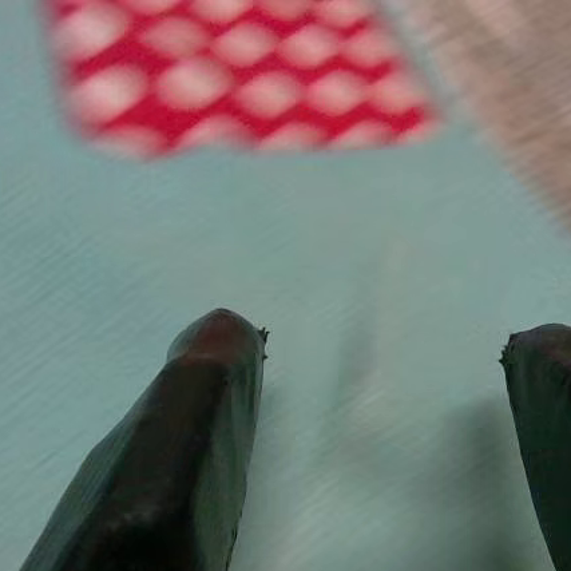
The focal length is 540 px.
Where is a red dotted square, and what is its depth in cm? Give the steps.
Pixel: (233, 66)
Edges: (63, 78), (409, 78)
Size in the image = 409 - 63 = 346 px
Physical size: about 11.8 cm
Distance = focal length * physical size / size in the image = 540 * 11.8 / 346 = 18.4 cm
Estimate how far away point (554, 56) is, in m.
0.26
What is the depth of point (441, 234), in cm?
15.5
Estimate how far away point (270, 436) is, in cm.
10.5
